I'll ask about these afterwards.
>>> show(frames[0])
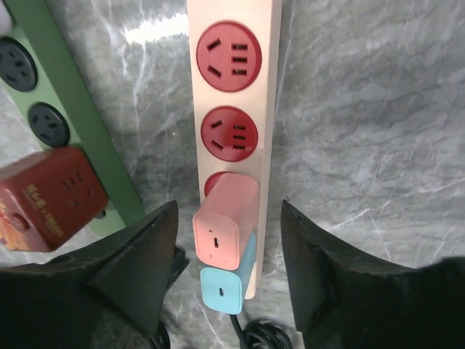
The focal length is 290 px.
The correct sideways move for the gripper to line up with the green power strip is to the left.
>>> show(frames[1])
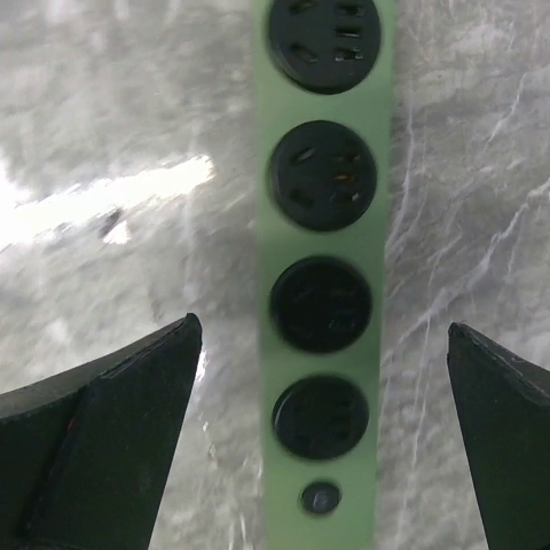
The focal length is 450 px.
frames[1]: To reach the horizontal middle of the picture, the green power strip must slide left.
